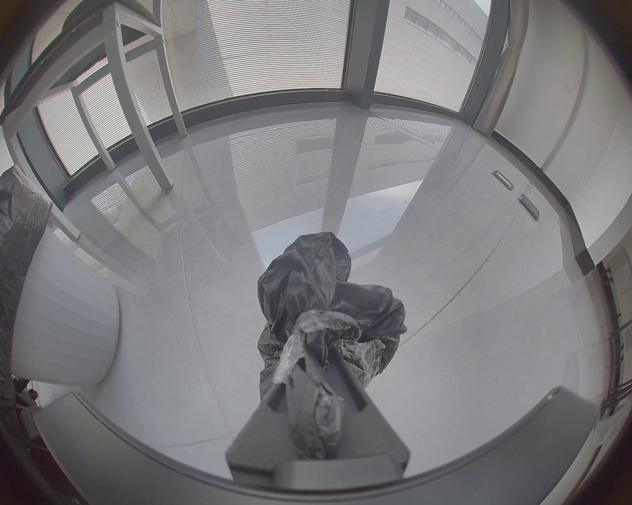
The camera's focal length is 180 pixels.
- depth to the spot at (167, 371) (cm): 14.2
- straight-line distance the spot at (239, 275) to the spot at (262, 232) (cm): 7.5
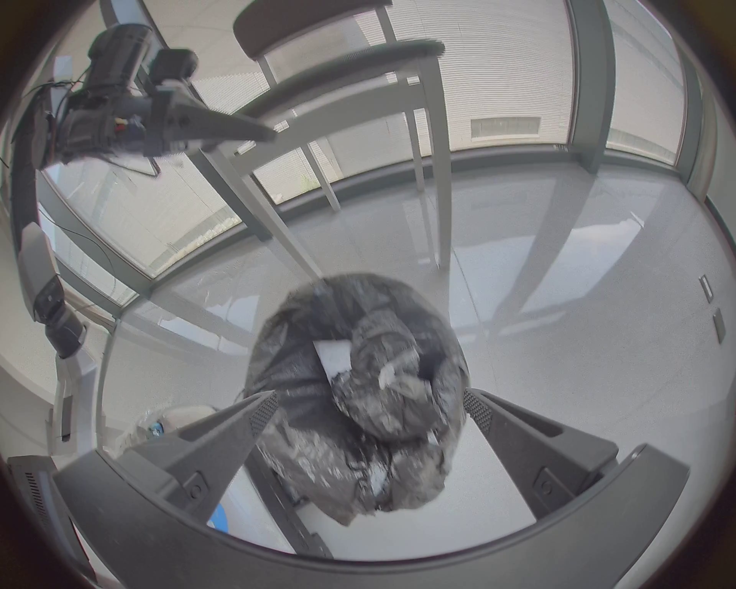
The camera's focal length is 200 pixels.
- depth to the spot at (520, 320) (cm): 35.3
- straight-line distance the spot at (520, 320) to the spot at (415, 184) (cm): 59.4
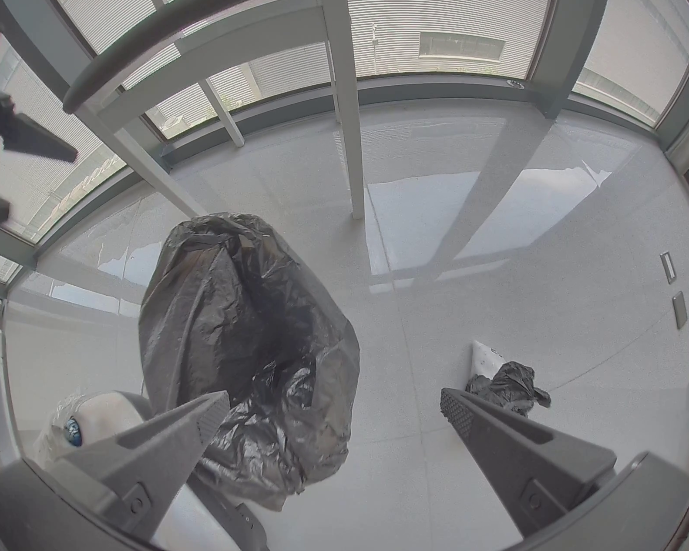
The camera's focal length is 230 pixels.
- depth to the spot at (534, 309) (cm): 39.3
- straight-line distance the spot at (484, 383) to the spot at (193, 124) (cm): 108.4
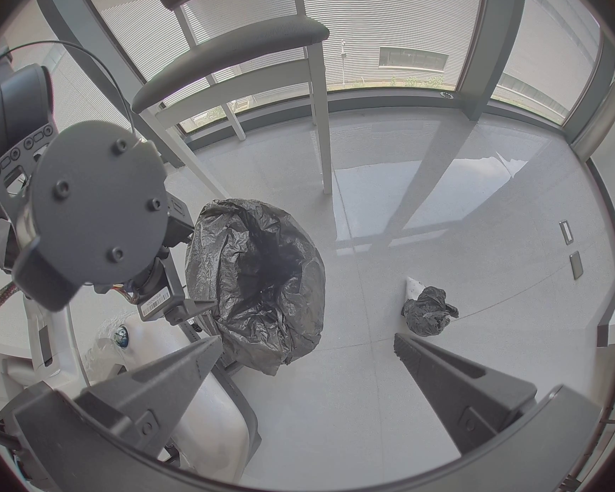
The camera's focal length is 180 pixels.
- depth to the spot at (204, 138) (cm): 70.7
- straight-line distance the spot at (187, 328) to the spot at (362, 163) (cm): 69.7
